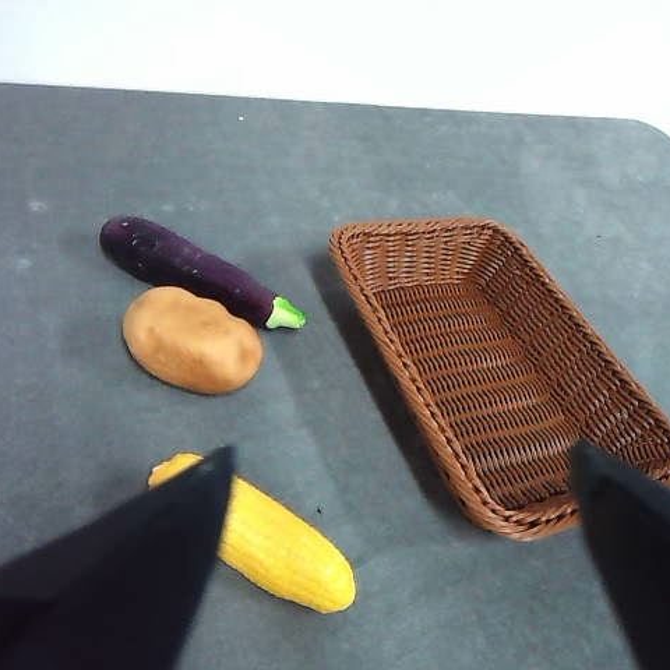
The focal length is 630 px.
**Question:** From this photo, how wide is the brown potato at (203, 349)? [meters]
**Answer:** Roughly 0.06 meters.

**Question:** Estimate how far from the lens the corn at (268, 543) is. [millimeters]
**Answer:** Roughly 351 millimeters from the viewpoint.

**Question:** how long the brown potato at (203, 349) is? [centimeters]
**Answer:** Probably 9 centimeters.

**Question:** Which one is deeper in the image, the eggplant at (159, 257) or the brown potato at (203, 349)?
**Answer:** Looks like the eggplant.

